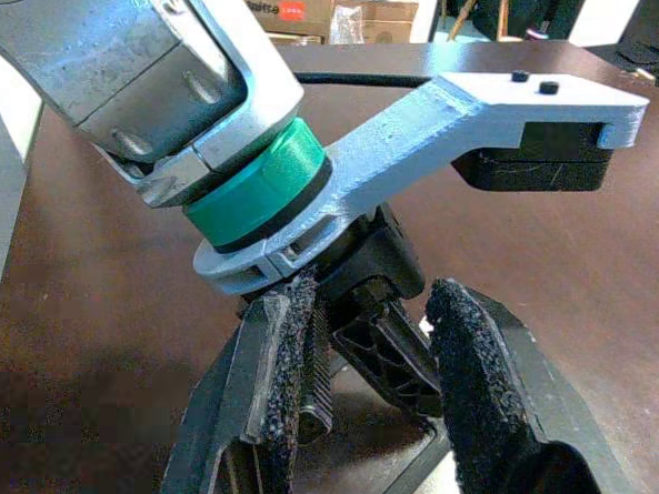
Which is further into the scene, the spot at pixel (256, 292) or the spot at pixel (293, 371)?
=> The spot at pixel (256, 292) is further away.
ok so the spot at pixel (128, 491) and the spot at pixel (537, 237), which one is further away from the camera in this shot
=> I think the spot at pixel (537, 237).
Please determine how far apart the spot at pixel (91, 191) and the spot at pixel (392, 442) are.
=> Straight line: 26.5 centimetres.
